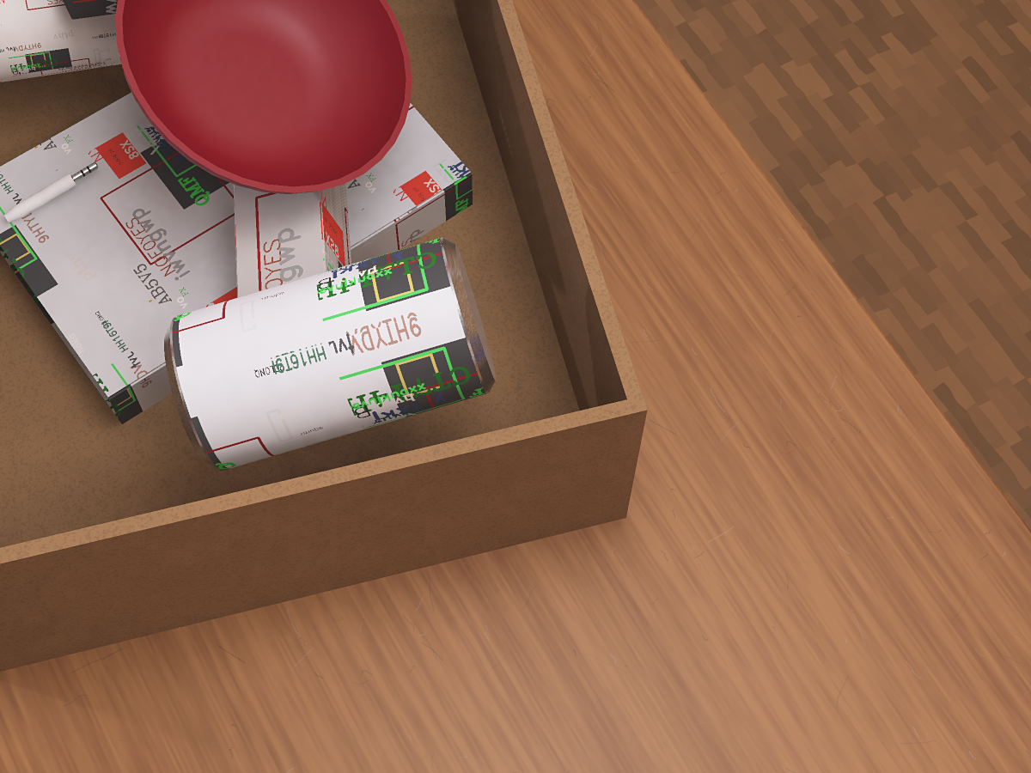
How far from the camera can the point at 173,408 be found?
2.583 feet

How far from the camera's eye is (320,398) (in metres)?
0.64

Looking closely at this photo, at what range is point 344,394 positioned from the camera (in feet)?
2.10

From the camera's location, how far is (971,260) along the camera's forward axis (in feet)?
5.23

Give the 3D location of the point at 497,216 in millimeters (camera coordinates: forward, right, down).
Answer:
(836, -9, -87)

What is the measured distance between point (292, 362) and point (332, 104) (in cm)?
18.1

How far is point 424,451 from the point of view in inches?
25.65

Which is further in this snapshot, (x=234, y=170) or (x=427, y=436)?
(x=427, y=436)

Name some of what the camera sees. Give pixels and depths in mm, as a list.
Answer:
- can [328, 355]: 635 mm

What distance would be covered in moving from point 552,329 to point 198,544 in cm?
22.7

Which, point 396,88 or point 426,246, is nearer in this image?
point 426,246

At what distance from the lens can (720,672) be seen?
0.74m

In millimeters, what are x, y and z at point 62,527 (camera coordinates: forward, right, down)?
(760, -211, 66)

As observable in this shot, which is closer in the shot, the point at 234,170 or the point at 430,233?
the point at 234,170

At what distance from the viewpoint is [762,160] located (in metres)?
1.64

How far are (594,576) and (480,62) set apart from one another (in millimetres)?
277

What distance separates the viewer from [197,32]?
750 millimetres

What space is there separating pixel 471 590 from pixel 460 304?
0.565ft
